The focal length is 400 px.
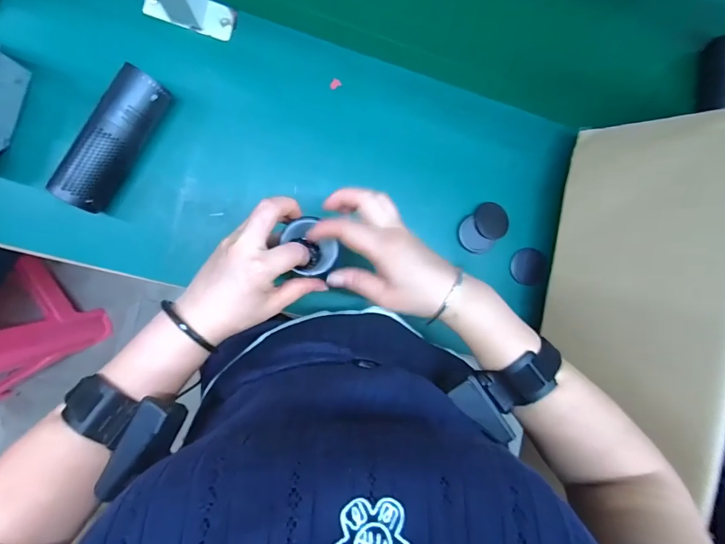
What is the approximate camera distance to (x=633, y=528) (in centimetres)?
28.4

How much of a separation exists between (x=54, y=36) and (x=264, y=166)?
0.276m

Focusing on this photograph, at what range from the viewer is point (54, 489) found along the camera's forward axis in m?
0.265

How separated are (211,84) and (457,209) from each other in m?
0.347

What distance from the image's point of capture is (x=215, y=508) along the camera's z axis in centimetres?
16.0

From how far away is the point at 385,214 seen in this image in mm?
340

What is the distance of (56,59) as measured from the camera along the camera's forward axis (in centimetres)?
47.0

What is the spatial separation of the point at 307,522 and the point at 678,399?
42.0 cm

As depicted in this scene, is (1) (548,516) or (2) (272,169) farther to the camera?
(2) (272,169)

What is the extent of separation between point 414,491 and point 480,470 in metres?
0.036

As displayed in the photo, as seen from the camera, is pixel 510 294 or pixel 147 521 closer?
pixel 147 521

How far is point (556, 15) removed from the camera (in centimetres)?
56.0

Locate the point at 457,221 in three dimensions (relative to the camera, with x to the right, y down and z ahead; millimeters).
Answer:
(129, -69, 541)

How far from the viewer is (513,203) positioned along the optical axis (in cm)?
53.4

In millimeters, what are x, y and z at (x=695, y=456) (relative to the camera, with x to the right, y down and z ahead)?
(327, 180, 391)

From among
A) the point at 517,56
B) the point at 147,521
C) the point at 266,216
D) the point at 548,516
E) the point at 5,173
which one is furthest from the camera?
the point at 517,56

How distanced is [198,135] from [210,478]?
0.431 meters

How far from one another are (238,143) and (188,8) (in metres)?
0.145

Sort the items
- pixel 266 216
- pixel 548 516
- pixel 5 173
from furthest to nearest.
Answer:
pixel 5 173, pixel 266 216, pixel 548 516

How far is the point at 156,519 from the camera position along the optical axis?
0.159 metres

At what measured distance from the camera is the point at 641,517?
0.932 ft

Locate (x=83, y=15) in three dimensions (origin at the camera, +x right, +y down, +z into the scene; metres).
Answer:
(-0.324, -0.298, 0.464)

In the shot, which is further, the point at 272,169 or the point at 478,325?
the point at 272,169
